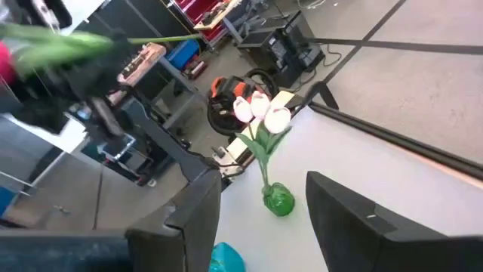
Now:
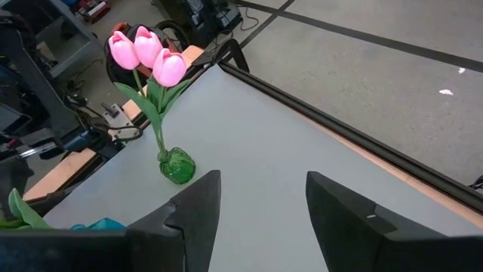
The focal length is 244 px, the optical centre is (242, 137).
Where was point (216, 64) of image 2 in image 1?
[306, 106]
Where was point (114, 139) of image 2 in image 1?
[223, 176]
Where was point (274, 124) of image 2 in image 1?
[370, 158]
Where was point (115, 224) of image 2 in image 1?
[229, 248]
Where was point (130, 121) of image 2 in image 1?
[235, 160]
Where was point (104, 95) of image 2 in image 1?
[204, 138]
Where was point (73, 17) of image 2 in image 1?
[182, 78]
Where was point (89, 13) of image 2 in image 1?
[192, 72]
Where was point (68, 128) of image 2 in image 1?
[193, 168]
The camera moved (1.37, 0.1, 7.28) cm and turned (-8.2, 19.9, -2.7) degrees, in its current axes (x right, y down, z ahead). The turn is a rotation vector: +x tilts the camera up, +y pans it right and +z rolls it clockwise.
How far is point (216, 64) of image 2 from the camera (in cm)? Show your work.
Match in image 1: (306, 106)
Lens distortion: small
Without the rotation = (306, 106) rotated by (8.2, -19.9, 2.7) degrees = (222, 72)
Disparity in y = 72 - 64 = 8 px, too small to triangulate
Depth ~ 67.8 cm
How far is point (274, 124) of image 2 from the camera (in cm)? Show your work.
Match in image 1: (370, 158)
Lens distortion: small
Without the rotation = (370, 158) rotated by (8.2, -19.9, 2.7) degrees = (275, 126)
Disparity in y = 126 - 124 = 2 px, too small to triangulate
Depth ~ 53.0 cm
